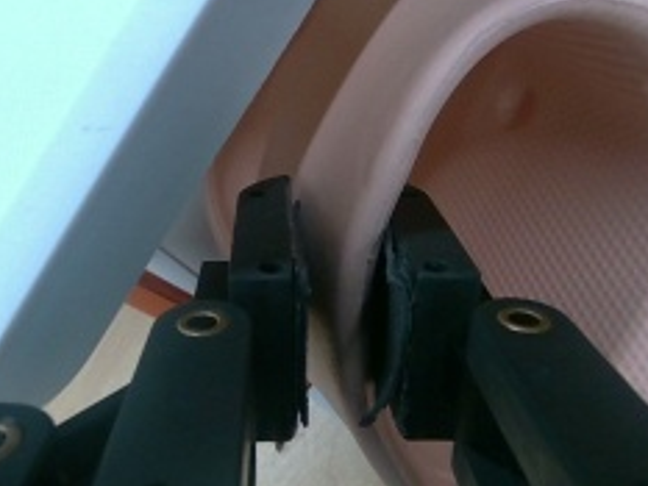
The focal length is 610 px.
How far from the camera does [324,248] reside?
3.86 inches

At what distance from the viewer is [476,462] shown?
7.6 centimetres

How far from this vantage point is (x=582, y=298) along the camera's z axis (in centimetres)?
15.7

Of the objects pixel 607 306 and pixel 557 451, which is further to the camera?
pixel 607 306

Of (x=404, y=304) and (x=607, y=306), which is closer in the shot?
(x=404, y=304)

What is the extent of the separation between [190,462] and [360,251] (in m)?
0.046

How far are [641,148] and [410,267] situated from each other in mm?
90

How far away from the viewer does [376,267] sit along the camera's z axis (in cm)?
9.4

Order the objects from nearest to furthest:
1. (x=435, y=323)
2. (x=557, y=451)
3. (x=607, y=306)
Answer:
(x=557, y=451)
(x=435, y=323)
(x=607, y=306)

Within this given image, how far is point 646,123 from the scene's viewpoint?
137 mm

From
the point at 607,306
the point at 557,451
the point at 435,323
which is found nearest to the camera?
the point at 557,451

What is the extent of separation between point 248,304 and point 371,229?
2.3 cm

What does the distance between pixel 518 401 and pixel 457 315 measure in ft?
0.065

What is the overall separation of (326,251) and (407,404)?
1.06 inches

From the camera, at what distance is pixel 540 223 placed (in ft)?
0.533

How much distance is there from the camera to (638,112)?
13.5 cm

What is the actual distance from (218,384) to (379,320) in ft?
0.115

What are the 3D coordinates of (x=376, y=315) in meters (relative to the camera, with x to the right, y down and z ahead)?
(0.008, 0.011, 0.094)

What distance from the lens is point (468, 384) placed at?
3.09 inches

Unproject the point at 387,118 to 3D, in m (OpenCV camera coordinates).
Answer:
(0.009, -0.019, 0.091)

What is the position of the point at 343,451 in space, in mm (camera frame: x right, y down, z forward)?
(7, 74, 213)

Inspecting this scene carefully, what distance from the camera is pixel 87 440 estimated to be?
0.065 m
